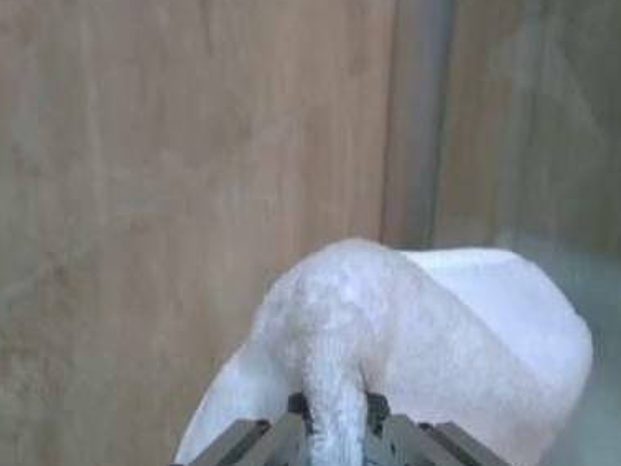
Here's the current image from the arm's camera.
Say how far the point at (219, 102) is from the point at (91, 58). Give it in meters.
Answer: Roughly 0.076 m.
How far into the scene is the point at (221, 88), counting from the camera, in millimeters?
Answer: Roughly 252 mm.
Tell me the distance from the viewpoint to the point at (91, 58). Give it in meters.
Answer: Roughly 0.185 m.
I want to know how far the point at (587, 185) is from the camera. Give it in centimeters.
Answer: Roughly 42.2 cm.
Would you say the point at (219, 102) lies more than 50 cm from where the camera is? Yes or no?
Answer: No.
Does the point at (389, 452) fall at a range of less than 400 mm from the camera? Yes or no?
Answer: Yes.
